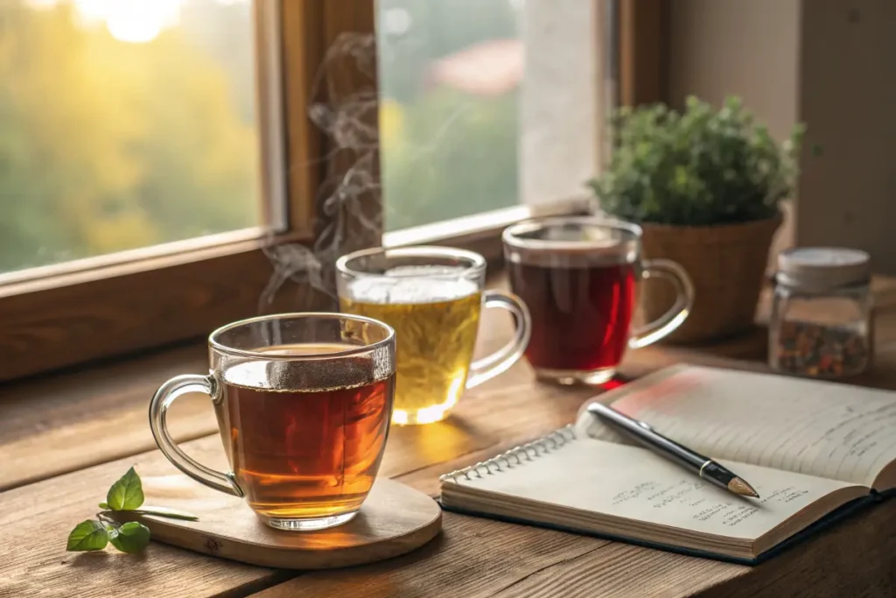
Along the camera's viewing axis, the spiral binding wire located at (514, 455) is 37 in out.
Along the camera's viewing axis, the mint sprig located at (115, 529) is 33 in out.
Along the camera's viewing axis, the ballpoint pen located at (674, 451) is 36 in out.
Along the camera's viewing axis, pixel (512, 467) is 36 in out.
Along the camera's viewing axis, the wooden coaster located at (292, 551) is 32 in out.
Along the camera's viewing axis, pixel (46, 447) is 39 in out.
